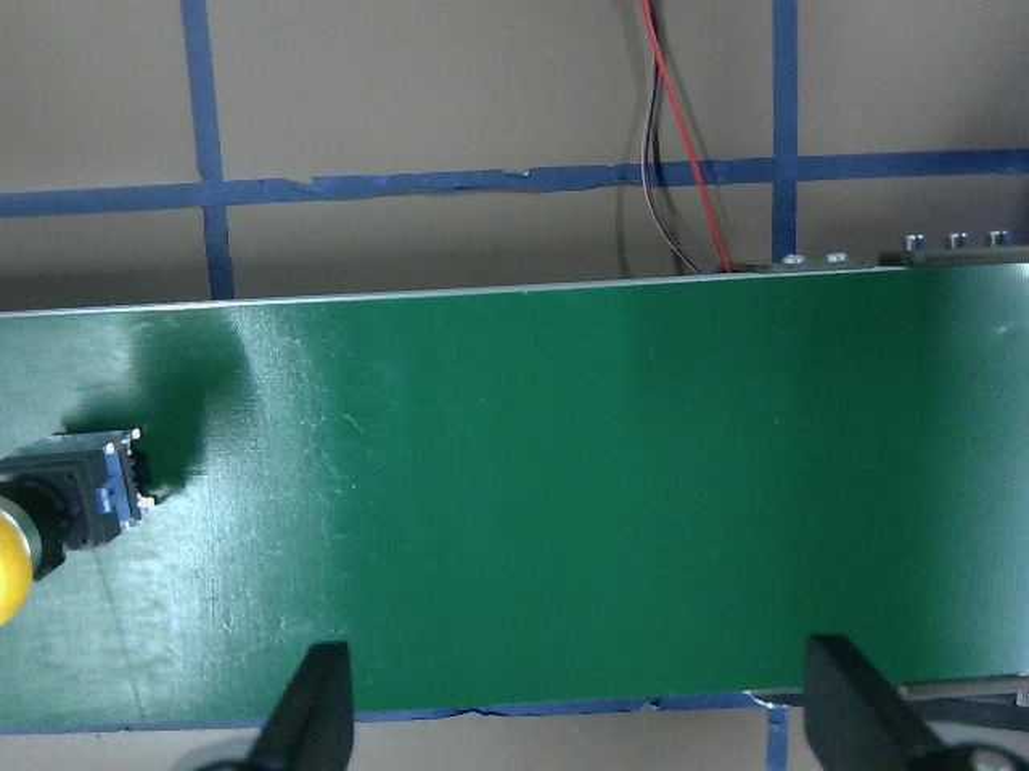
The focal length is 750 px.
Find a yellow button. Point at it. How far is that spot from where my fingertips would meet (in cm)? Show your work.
Where the fingertips would meet: pixel (572, 654), depth ≈ 16.0 cm
Yellow button: pixel (16, 558), depth ≈ 20.9 cm
Forward = object depth - fingertip depth = 20.9 - 16.0 = 4.9 cm
Right of the fingertips ≈ -15.2 cm
Down from the fingertips ≈ -0.9 cm
Straight-line distance = √(forward² + right² + down²) = √(4.9² + (-15.2)² + (-0.9)²) = 16.0 cm
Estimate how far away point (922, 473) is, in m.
0.255
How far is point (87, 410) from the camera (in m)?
0.251
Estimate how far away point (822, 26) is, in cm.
29.9
